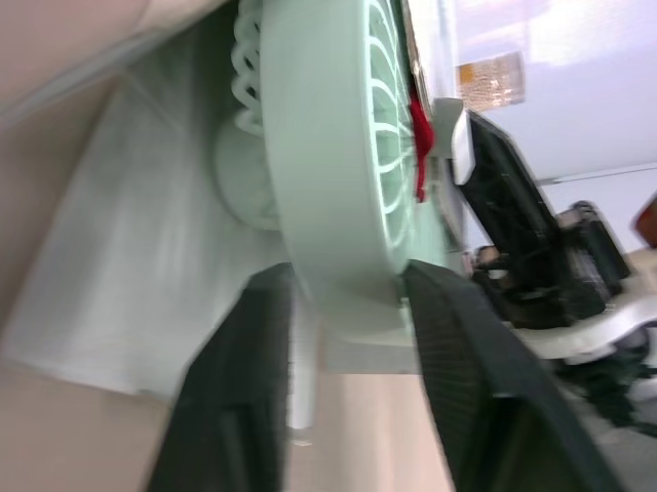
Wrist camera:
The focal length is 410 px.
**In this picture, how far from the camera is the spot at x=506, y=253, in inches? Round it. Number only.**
8

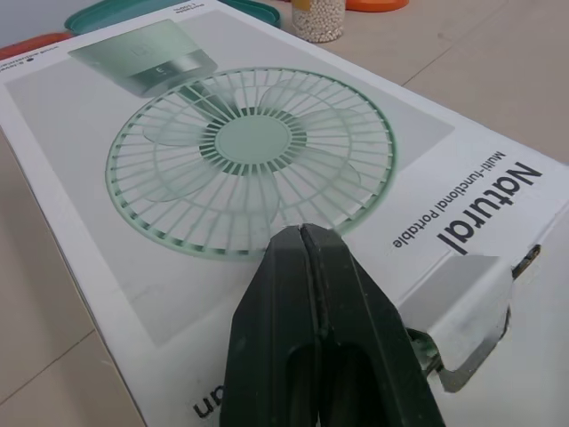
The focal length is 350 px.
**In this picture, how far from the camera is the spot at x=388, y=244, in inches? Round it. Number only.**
4

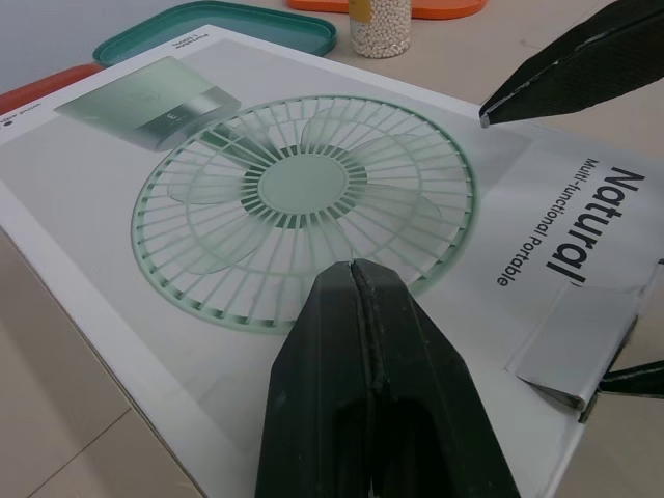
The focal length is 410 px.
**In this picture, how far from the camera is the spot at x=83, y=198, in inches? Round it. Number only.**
6

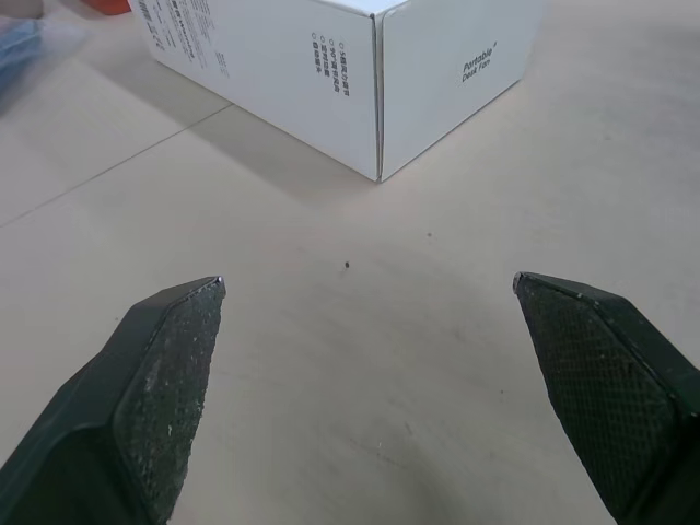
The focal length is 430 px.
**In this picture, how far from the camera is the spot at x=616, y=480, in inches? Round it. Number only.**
3

